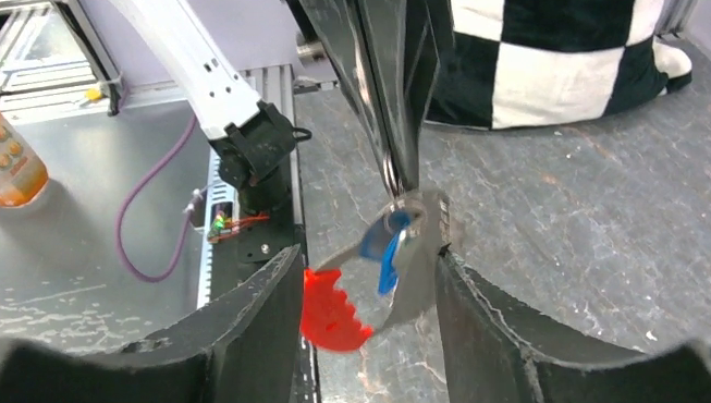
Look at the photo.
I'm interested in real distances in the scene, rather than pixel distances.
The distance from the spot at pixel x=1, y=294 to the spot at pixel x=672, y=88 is 97.4 centimeters.
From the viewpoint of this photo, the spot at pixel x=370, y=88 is 18.2 centimeters away.
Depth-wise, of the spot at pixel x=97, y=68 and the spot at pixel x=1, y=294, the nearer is the spot at pixel x=1, y=294.
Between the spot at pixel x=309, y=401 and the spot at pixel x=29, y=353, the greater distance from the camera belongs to the spot at pixel x=309, y=401.
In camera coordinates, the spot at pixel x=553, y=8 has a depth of 55.5 centimeters.
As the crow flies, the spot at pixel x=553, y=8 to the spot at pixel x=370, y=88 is 47.9 centimeters.
